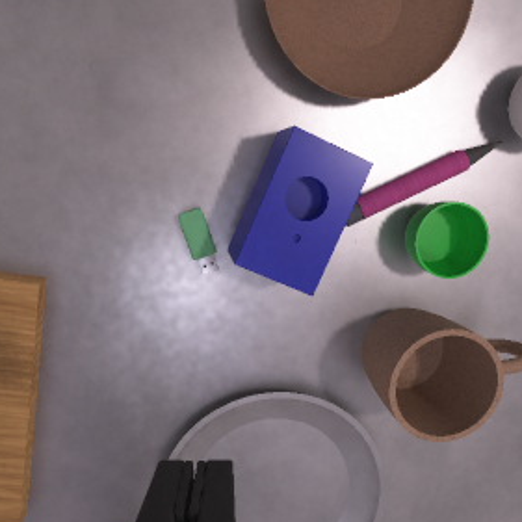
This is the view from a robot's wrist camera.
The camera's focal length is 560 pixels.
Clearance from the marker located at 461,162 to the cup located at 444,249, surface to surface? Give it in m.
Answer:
0.01
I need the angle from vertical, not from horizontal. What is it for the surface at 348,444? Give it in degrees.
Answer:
68
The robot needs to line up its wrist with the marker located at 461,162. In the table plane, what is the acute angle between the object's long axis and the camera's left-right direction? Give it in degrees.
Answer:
24
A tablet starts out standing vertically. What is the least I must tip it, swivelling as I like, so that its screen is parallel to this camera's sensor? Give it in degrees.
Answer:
78
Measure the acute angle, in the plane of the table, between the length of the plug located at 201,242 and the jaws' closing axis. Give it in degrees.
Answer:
72
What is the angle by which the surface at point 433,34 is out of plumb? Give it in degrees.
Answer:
50
